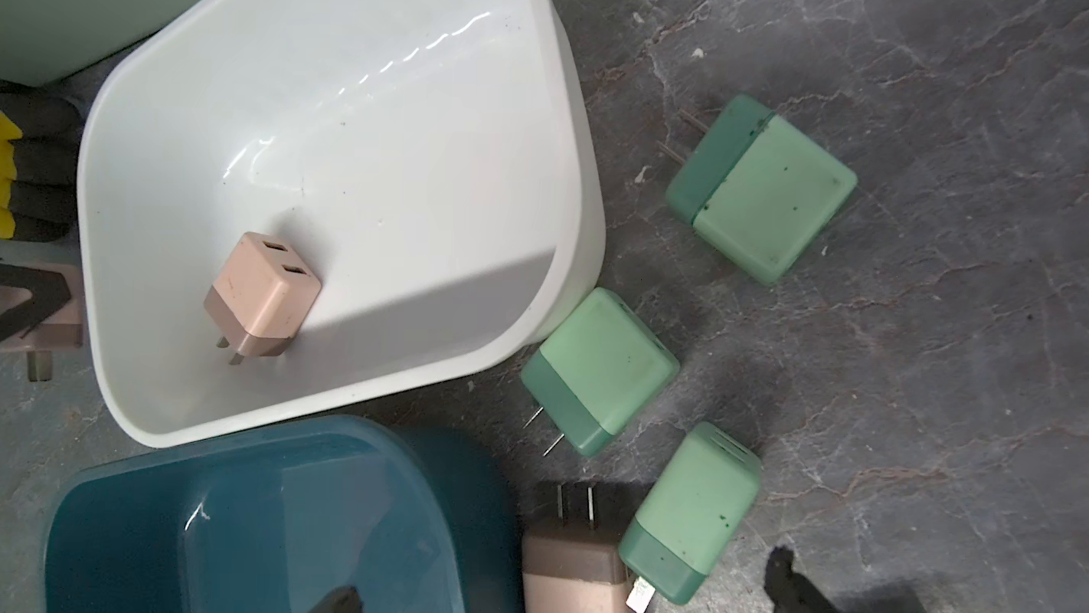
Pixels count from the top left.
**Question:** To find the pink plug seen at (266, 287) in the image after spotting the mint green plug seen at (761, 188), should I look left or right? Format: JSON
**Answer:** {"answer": "left"}

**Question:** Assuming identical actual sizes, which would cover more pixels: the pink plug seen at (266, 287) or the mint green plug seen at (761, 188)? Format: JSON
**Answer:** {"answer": "the mint green plug"}

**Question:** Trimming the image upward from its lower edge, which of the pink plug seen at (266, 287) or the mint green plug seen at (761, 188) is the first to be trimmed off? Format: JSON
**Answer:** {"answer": "the pink plug"}

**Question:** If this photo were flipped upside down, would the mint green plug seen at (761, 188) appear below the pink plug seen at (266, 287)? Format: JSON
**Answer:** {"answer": "yes"}

